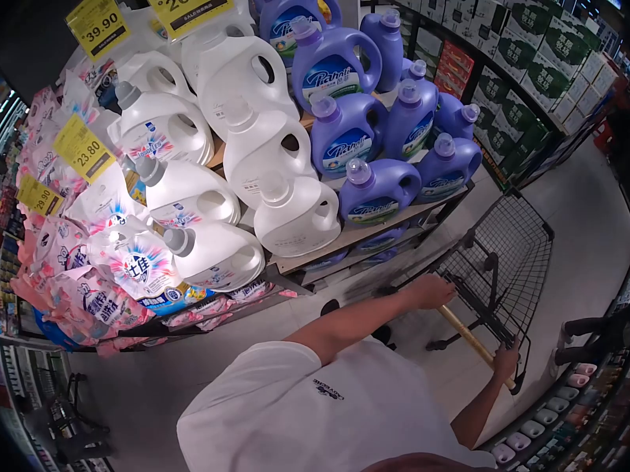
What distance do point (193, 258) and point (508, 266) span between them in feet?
4.73

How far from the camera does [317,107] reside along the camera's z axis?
1.553ft

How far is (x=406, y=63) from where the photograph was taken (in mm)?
639

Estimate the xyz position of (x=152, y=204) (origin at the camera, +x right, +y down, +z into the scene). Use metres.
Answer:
(-0.392, -0.074, 0.485)

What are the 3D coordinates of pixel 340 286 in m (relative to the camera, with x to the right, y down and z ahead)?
(0.163, 0.332, 1.561)

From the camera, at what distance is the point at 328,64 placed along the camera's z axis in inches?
17.72

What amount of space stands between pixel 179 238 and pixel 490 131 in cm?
217.7

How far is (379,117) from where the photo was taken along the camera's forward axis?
589mm

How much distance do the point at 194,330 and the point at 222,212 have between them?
1201mm

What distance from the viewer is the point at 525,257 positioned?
967 millimetres

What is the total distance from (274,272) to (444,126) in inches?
28.86

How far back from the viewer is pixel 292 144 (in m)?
0.57

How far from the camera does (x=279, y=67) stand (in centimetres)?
45.8

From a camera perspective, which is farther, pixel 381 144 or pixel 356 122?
pixel 381 144

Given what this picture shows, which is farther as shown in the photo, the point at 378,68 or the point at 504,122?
the point at 504,122

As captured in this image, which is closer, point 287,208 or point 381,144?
point 287,208

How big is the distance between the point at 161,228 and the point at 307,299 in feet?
3.62

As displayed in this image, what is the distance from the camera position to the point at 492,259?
1318 mm

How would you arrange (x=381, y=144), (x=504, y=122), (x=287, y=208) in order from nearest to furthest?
(x=287, y=208) → (x=381, y=144) → (x=504, y=122)

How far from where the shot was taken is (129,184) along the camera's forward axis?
516 millimetres

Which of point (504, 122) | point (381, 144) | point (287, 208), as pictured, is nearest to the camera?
point (287, 208)

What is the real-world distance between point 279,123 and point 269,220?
20.2cm

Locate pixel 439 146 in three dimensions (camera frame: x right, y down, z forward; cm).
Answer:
(30.8, -22.2, 51.9)
